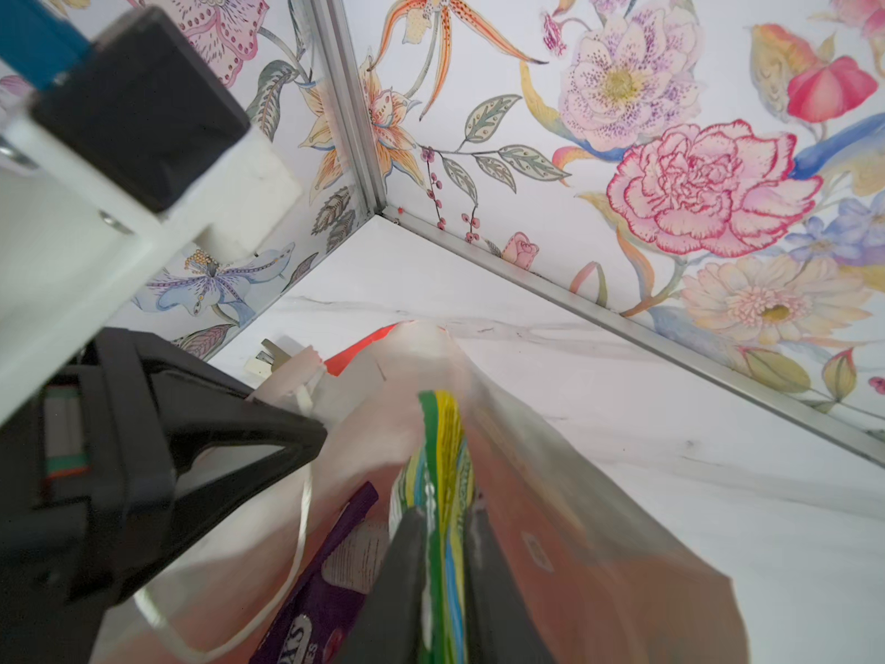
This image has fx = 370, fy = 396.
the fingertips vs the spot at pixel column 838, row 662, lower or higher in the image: higher
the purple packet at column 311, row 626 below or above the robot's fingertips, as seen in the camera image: below
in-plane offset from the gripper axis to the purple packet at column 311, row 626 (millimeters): 77 left, then 160 down
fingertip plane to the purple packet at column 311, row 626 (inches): 2.2
